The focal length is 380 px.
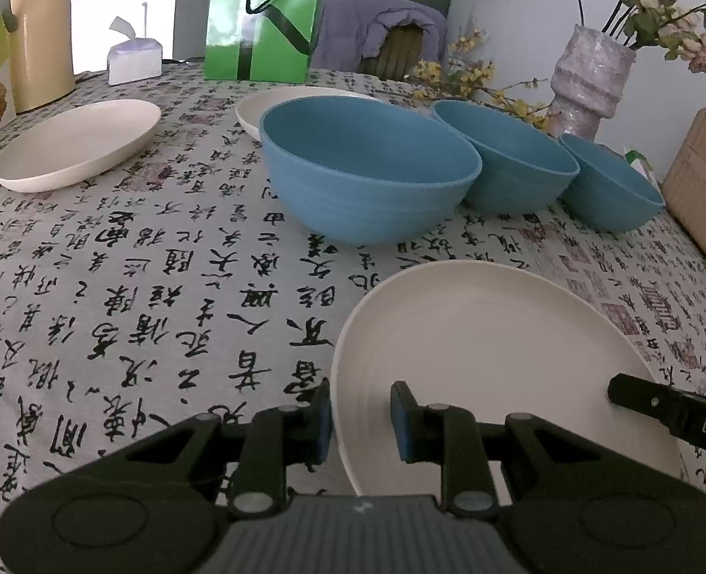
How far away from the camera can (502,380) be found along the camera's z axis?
0.199 meters

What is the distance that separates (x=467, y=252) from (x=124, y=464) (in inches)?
10.70

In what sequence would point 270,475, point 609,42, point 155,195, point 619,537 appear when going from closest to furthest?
1. point 619,537
2. point 270,475
3. point 155,195
4. point 609,42

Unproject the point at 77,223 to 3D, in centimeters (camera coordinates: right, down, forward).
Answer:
(-22.0, -5.3, 23.9)

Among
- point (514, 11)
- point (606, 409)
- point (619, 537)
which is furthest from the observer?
point (514, 11)

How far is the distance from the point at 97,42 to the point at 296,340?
3.356 meters

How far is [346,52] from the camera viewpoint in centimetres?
107.2

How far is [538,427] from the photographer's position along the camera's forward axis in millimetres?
84

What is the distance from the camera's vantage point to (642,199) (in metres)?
0.299

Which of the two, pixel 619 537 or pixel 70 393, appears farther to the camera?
pixel 70 393

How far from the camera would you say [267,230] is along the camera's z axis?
0.870 ft

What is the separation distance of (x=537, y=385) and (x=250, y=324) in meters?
0.170

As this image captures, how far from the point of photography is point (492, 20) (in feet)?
5.563

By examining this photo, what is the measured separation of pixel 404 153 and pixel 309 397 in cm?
21.7

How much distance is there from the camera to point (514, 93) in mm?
1494

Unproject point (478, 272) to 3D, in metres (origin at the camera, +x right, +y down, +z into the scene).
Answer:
(0.077, -0.009, 0.223)

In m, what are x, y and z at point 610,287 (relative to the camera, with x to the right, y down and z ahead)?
(0.243, -0.002, 0.297)

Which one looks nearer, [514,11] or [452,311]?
[452,311]

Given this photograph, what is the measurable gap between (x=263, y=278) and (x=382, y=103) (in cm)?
18.2

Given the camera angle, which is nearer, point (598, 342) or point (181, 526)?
point (181, 526)

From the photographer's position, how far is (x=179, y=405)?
16.2 centimetres

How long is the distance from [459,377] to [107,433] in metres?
0.184

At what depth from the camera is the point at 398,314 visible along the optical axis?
0.202m
